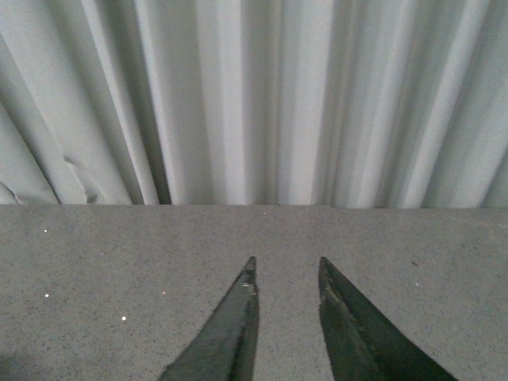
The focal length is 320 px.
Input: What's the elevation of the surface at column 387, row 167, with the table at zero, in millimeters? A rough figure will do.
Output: 70 mm
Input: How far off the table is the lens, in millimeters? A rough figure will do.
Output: 362 mm
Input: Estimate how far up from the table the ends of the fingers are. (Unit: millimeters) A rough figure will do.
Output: 289 mm
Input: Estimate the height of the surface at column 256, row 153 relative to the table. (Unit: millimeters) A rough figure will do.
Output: 105 mm
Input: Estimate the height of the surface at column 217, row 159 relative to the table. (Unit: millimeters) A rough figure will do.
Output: 82 mm
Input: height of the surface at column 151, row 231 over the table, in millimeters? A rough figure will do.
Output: 0 mm
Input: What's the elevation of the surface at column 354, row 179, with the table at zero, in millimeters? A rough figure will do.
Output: 49 mm
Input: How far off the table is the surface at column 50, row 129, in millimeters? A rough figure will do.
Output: 165 mm
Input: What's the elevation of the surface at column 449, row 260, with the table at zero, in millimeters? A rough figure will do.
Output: 0 mm
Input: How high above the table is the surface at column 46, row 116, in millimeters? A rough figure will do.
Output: 193 mm
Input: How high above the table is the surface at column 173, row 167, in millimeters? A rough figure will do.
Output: 82 mm
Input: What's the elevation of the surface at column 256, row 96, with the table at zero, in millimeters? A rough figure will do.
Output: 212 mm
